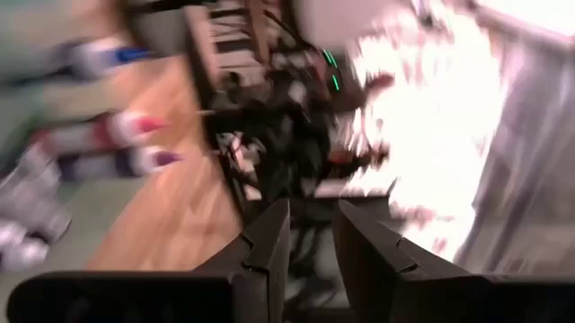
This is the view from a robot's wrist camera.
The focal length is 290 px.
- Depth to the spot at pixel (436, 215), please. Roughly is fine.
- Roughly 255 cm.
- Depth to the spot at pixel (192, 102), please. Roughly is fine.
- Roughly 60 cm.
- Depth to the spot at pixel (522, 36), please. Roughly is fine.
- Roughly 227 cm.
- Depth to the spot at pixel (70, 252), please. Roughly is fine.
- Roughly 29 cm.
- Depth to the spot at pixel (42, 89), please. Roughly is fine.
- Roughly 27 cm.
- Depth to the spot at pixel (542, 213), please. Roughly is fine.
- Roughly 241 cm.
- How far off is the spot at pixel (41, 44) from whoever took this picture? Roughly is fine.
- Roughly 27 cm.
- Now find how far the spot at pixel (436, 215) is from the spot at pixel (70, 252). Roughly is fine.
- Roughly 274 cm.
